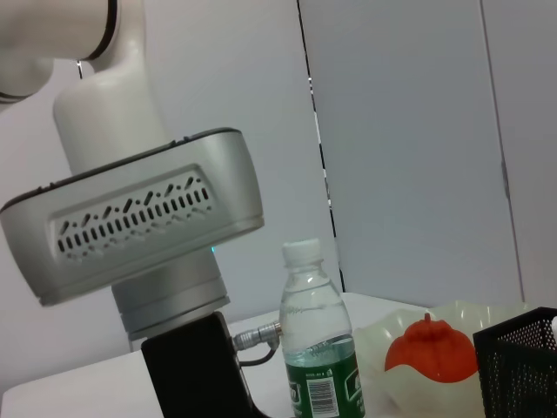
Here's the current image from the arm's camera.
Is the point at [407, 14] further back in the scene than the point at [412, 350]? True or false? true
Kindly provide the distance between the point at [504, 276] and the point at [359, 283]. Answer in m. 0.333
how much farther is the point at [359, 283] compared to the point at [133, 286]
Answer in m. 0.702
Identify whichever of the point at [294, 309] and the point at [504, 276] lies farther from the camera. point at [504, 276]
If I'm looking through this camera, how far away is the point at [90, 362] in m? 0.839
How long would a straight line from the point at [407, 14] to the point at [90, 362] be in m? 0.711
